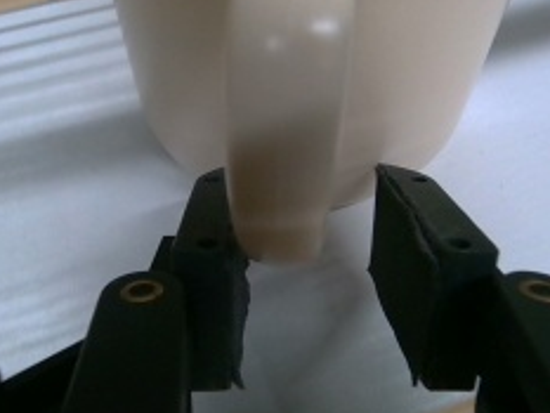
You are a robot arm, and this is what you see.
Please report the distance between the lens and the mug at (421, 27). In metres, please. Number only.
0.087
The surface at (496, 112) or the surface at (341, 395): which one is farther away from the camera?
surface at (496, 112)
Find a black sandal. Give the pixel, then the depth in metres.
Not found
